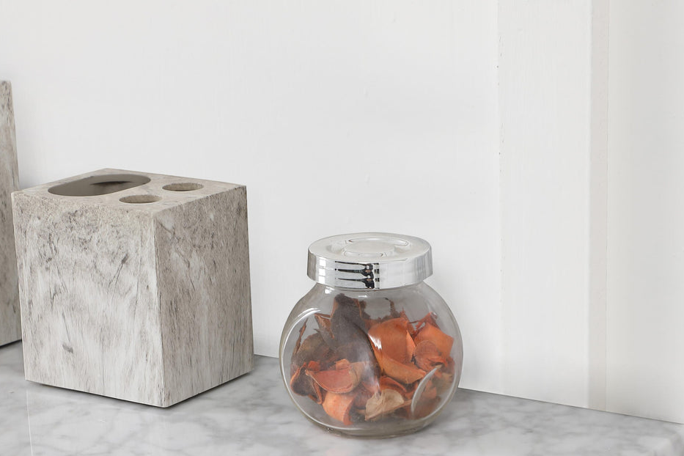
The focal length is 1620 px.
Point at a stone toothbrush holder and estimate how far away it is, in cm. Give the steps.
Location: (134, 284)
Endpoints: (13, 229), (251, 337)
Size in pixels = √((251 − 13)² + (337 − 229)²) = 261 px
Actual size ≈ 12.5 cm
Distance from the camera = focal length × actual size / size in pixels = 1620 × 12.5 / 261 = 77.6 cm
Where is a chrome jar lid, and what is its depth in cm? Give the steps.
Location: (369, 261)
Endpoints: (308, 262), (432, 259)
Size in pixels = √((432 − 308)² + (262 − 259)²) = 124 px
Actual size ≈ 5.6 cm
Distance from the camera = focal length × actual size / size in pixels = 1620 × 5.6 / 124 = 73.2 cm
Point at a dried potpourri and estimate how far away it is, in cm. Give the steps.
Location: (372, 363)
Endpoints: (294, 359), (453, 368)
Size in pixels = √((453 − 294)² + (368 − 359)²) = 159 px
Actual size ≈ 7.1 cm
Distance from the camera = focal length × actual size / size in pixels = 1620 × 7.1 / 159 = 72.3 cm
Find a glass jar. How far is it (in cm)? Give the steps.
Location: (370, 337)
Endpoints: (368, 233), (372, 435)
Size in pixels = √((372 − 368)² + (435 − 233)²) = 202 px
Actual size ≈ 9.1 cm
Distance from the camera = focal length × actual size / size in pixels = 1620 × 9.1 / 202 = 73.0 cm
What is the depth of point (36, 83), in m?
0.91
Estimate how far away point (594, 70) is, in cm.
73.3
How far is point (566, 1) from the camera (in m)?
0.73
